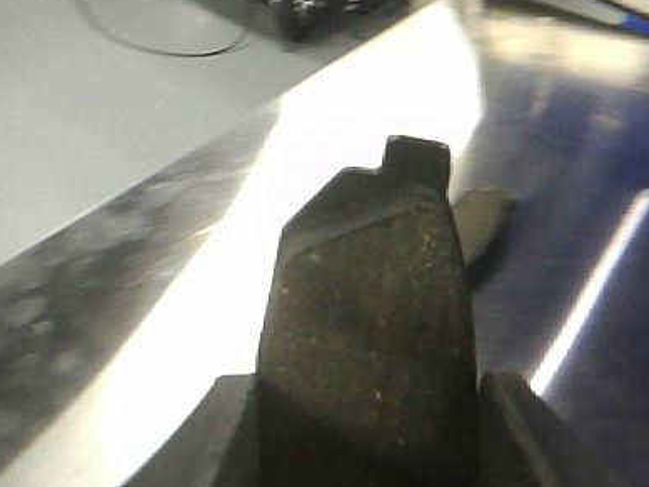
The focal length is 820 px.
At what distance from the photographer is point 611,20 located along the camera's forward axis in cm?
62.3

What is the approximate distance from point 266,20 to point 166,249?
1.995m

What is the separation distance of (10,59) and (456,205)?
212.5 cm

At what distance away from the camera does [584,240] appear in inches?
17.50

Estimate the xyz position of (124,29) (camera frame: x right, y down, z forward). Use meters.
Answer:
(-0.569, -0.613, 2.387)

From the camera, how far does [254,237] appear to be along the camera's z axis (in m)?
0.465

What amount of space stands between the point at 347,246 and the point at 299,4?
7.053 ft

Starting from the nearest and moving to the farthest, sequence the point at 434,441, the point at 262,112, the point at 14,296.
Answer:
the point at 434,441, the point at 14,296, the point at 262,112

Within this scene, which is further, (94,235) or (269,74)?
(269,74)

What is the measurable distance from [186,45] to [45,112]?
0.425 m

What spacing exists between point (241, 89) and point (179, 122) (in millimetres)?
191

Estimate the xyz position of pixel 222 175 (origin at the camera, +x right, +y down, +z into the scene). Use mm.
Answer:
(-62, -41, 508)

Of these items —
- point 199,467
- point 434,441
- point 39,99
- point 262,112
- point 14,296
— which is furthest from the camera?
point 39,99

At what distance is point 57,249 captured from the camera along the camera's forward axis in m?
0.470

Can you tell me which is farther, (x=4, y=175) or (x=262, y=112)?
(x=4, y=175)

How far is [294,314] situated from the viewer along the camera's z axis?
0.123 meters

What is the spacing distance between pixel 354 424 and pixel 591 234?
0.357 metres

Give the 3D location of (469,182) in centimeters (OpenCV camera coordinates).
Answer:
(8.7, -3.6, 48.9)

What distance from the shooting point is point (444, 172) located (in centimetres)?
14.5

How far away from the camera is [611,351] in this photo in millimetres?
388

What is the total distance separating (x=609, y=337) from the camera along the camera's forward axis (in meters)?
0.394

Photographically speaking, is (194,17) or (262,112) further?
(194,17)

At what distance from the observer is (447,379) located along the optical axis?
0.403 feet
